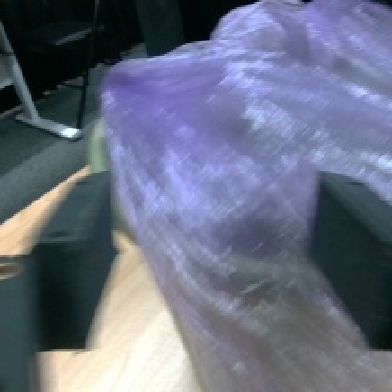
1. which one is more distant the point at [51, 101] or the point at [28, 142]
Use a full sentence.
Ranking the point at [51, 101] and the point at [28, 142] by depth, the farther comes out as the point at [51, 101].
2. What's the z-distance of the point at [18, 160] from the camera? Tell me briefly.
The point at [18, 160] is at a depth of 1.81 m.
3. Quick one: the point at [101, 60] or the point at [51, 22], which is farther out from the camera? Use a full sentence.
Between the point at [51, 22] and the point at [101, 60], the object deeper in the scene is the point at [101, 60].
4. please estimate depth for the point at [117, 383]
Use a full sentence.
In camera coordinates, the point at [117, 383] has a depth of 0.30 m.
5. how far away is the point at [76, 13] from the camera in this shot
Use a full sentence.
From the lens, the point at [76, 13] is about 2.16 m away.
